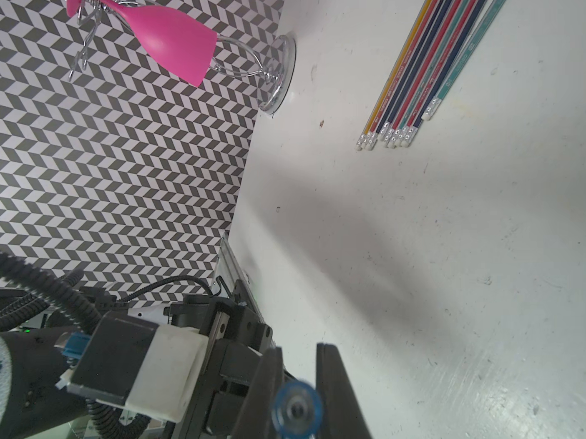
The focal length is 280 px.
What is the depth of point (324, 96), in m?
0.407
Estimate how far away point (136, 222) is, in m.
0.674
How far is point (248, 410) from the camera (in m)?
0.068
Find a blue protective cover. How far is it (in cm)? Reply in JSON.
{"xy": [297, 412], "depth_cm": 6.6}
